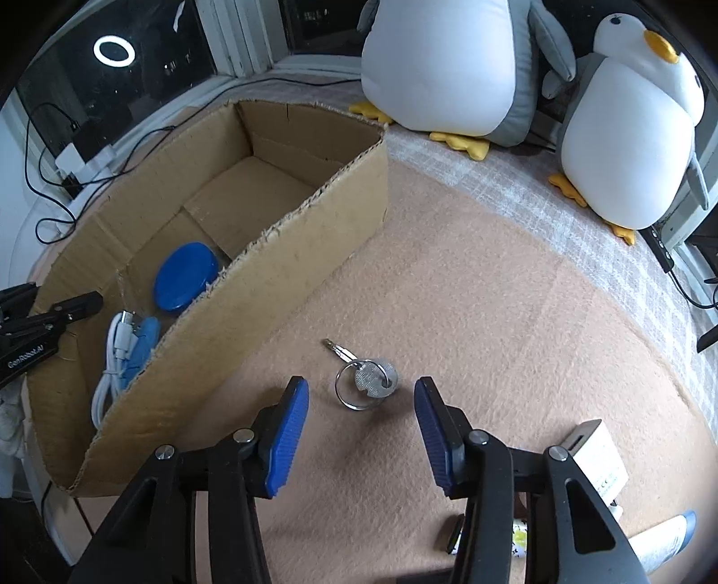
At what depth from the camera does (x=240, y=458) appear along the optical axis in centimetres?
6.6

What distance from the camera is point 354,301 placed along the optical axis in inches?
5.94

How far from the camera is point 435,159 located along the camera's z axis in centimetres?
20.3

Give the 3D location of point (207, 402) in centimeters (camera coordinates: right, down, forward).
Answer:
(-8.4, 5.0, 13.1)

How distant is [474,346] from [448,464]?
8.3 cm

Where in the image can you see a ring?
(366, 381)

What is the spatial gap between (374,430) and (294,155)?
0.622ft

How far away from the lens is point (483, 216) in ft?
0.56

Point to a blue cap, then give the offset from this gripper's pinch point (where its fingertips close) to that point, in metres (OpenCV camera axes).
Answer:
(186, 278), offset (-0.108, -0.057, 0.016)

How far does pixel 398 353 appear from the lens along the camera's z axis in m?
0.14

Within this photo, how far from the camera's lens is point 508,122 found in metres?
0.17

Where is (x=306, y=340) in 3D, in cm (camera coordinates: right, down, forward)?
(-2.8, 1.5, 14.4)

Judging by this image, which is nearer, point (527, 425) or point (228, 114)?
point (527, 425)

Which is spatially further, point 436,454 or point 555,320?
point 555,320

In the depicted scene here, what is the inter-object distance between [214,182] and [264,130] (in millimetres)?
65

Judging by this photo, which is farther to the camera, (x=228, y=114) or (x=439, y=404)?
(x=228, y=114)

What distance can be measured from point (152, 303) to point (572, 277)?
0.969ft

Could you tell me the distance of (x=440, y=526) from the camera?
0.10m

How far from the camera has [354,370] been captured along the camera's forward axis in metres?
0.14
